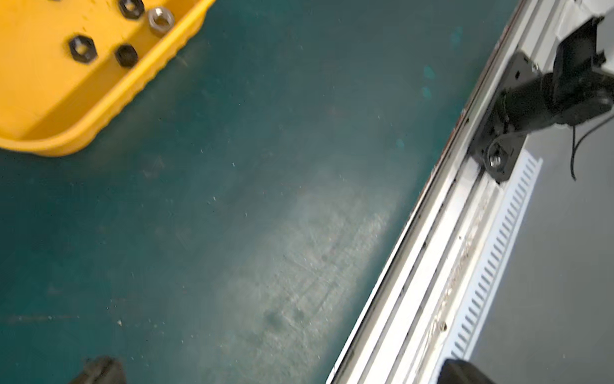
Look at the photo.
Prompt: What's the distance from my viewpoint to the point at (197, 235)? Give it in cm. Just the number.
Response: 30.9

Prompt: What's the camera depth reading for the point at (321, 36)? Give it in cm. Just the number.
Response: 39.7

Prompt: The point at (564, 259) or the point at (275, 324): which one is nearer the camera?
Response: point at (275, 324)

Prompt: How much distance separates the camera from the point at (51, 101)? Give it in cm. Just the number.
Response: 27.4

Prompt: The point at (456, 24) — depth? Give it in cm. Just the number.
Response: 48.9

